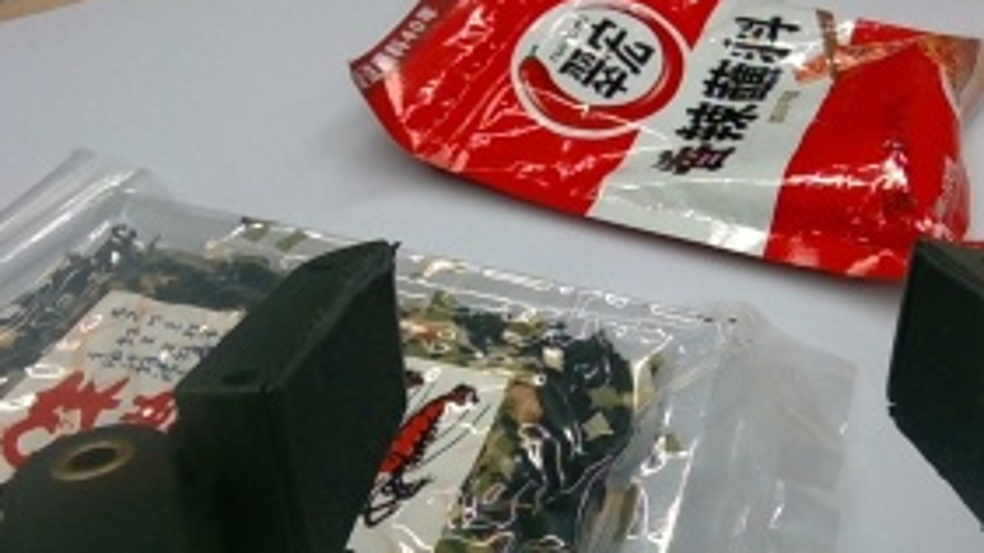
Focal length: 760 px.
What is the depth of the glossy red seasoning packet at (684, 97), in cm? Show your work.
Actual span: about 20.7 cm
Edges: (414, 9), (966, 190)
Apparent span = sqrt((966 - 414)^2 + (190 - 9)^2) = 581 px
Distance from the camera = focal length * actual span / apparent span = 760 * 20.7 / 581 = 27.1 cm
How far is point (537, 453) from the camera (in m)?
0.179
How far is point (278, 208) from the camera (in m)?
0.255
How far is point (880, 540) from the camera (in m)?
0.177
